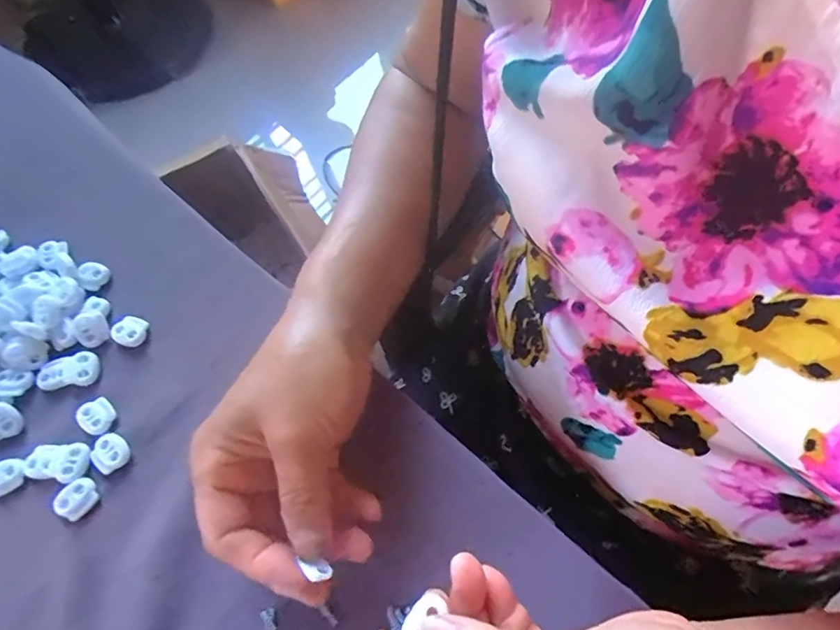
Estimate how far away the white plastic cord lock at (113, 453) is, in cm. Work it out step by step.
Edge pixels: (93, 464), (126, 441)
Actual size: about 2.4 cm
Size in the image = sqrt((126 - 93)^2 + (464 - 441)^2) = 40 px
Focal length: about 500 px
Depth = focal length * actual size / size in the image = 500 * 2.4 / 40 = 30.0 cm
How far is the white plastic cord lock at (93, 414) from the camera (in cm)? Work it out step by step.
Edge pixels: (79, 426), (113, 406)
Actual size: about 2.4 cm
Size in the image = sqrt((113 - 79)^2 + (426 - 406)^2) = 39 px
Depth = focal length * actual size / size in the image = 500 * 2.4 / 39 = 30.8 cm
